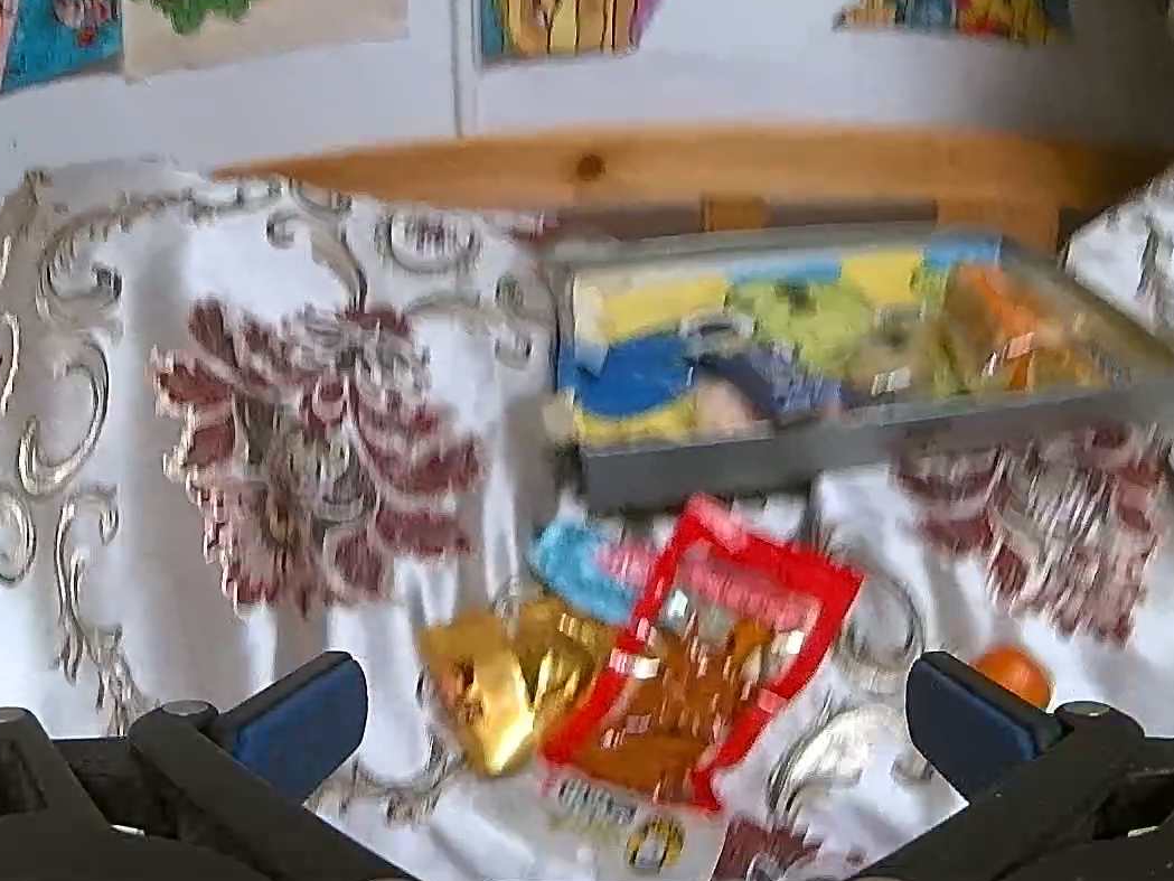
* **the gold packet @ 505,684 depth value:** 284 mm
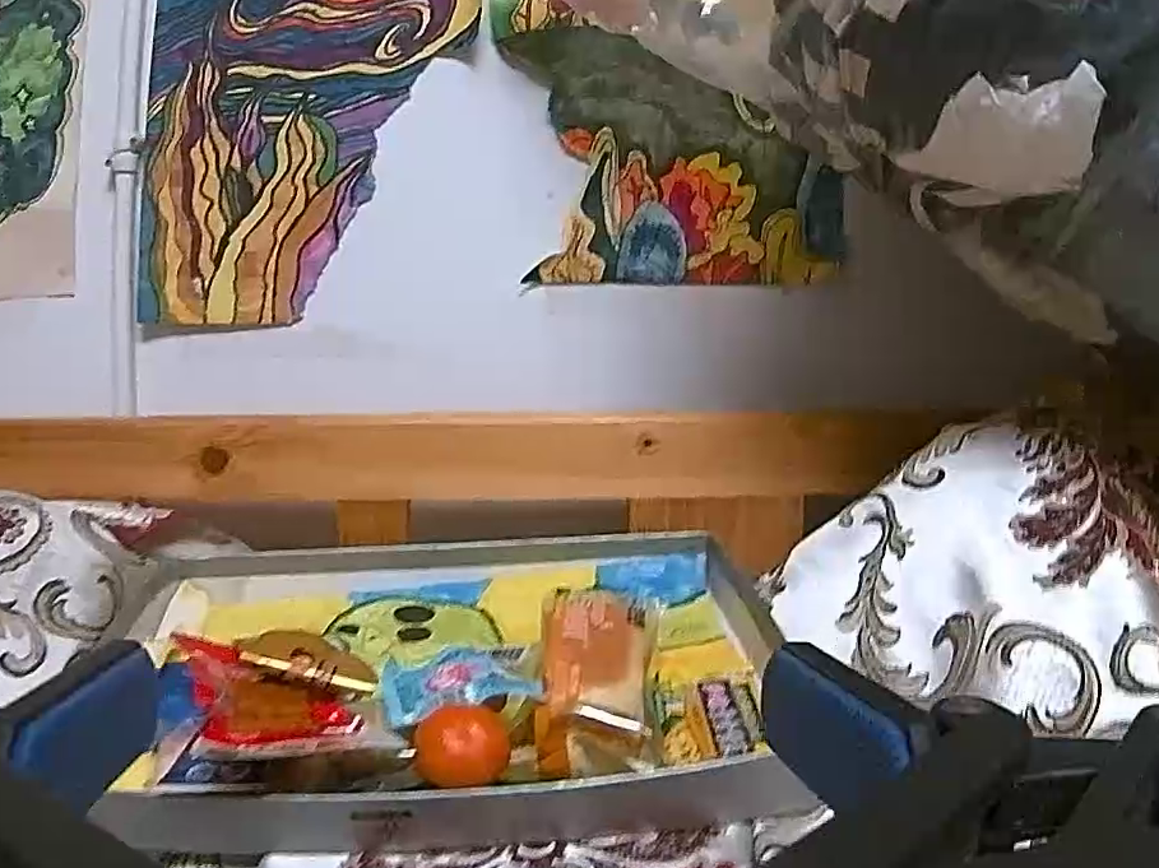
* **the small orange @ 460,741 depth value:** 345 mm
